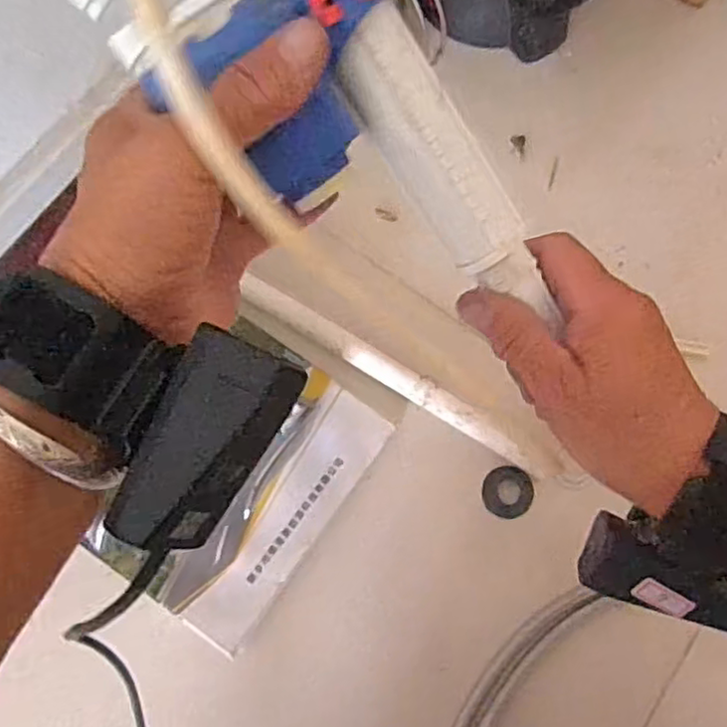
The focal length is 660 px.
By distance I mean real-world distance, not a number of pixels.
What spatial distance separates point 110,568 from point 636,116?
614mm

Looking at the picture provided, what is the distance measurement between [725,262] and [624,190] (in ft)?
0.38

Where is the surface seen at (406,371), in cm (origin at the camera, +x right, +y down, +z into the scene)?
(3.7, 0.7, 54.5)

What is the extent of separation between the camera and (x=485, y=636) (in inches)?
20.98

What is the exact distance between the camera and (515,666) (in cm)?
49.8

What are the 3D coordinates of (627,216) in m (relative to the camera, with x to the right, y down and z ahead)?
(0.248, -0.137, 0.605)

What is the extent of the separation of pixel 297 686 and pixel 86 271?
16.70 inches

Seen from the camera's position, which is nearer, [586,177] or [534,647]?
[534,647]

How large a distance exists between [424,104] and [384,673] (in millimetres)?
442

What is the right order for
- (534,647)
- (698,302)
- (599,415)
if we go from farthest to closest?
1. (698,302)
2. (534,647)
3. (599,415)

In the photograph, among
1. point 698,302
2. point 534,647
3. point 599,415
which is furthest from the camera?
point 698,302

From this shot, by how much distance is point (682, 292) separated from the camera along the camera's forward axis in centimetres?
58.4

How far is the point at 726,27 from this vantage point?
0.64m

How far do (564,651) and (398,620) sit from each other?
13.5 centimetres

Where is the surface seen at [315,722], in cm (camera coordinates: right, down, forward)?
(-3.6, 28.0, 52.0)

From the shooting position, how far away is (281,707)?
51.9 cm

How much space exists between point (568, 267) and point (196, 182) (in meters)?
0.15

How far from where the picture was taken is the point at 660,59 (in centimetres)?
64.3

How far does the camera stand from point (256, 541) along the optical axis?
525 millimetres

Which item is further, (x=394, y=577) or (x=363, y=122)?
(x=394, y=577)

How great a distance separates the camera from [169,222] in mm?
205

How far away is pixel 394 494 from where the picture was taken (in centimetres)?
54.6

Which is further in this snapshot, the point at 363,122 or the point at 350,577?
the point at 350,577
